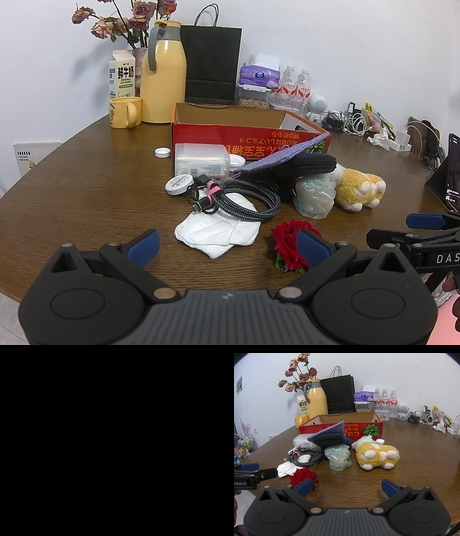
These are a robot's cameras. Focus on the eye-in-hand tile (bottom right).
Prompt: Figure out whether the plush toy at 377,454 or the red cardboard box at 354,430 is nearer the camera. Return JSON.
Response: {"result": "plush toy"}

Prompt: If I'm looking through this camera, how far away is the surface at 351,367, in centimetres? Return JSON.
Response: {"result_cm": 66.2}

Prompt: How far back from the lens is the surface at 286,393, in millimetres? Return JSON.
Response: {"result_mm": 876}

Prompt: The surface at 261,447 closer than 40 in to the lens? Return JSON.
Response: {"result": true}

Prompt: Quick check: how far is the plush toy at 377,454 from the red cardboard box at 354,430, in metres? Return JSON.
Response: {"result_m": 0.181}

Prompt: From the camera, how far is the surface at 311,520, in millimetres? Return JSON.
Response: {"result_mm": 42}

